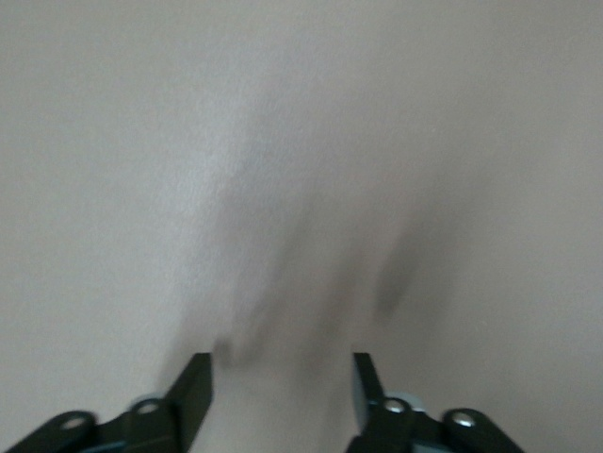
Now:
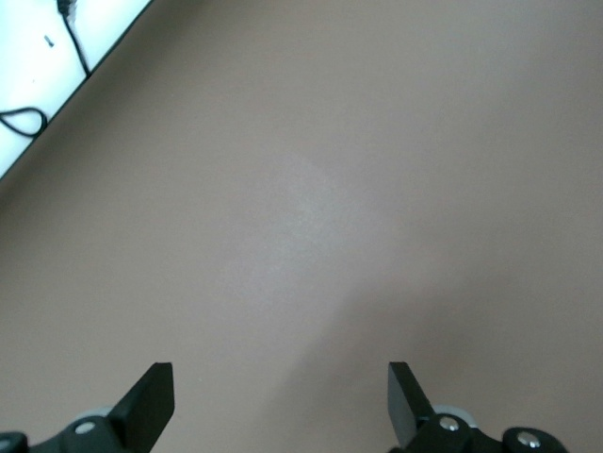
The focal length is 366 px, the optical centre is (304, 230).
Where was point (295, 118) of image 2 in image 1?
out of view
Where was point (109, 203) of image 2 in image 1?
out of view
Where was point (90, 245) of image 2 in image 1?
out of view
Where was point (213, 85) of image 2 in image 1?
out of view
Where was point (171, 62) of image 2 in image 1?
out of view
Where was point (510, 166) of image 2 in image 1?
[460, 72]
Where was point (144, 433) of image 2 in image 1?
on the gripper
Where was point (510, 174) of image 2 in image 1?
[463, 89]
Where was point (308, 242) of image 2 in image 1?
[54, 354]
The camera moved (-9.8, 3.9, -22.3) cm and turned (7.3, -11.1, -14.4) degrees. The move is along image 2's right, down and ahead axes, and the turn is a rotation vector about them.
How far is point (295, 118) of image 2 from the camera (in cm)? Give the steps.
In image 1: out of view, so can't triangulate
Depth ~ 41.6 cm
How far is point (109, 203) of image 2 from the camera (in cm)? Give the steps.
In image 1: out of view, so can't triangulate
Depth ~ 43.1 cm
